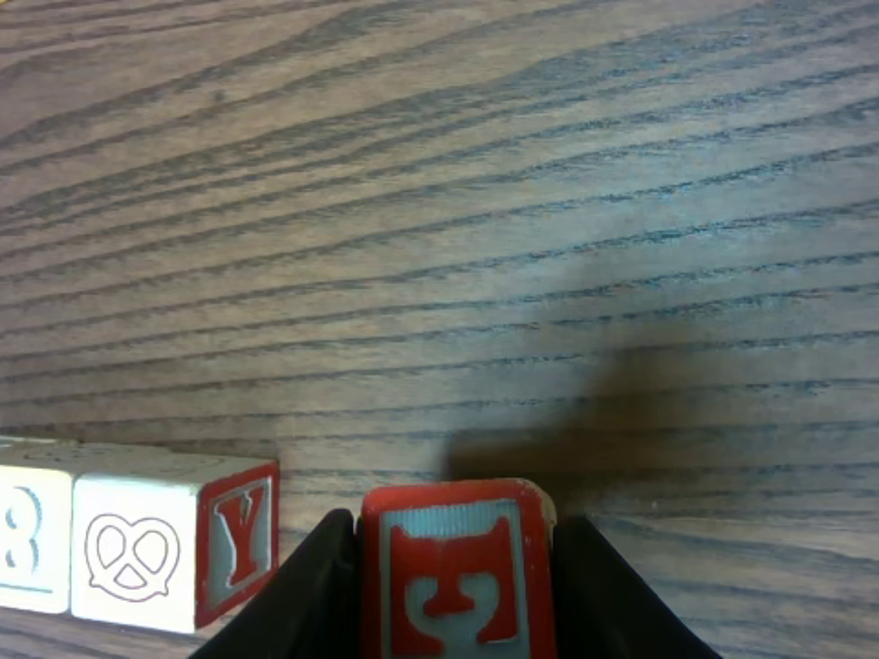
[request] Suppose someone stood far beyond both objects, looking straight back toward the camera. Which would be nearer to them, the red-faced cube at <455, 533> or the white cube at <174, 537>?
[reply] the white cube
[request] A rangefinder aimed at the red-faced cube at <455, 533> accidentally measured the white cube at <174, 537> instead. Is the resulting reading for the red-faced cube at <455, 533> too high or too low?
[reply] too high
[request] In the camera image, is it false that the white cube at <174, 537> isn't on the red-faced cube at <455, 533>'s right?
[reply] no
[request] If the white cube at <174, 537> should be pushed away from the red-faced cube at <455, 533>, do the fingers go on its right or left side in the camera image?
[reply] right
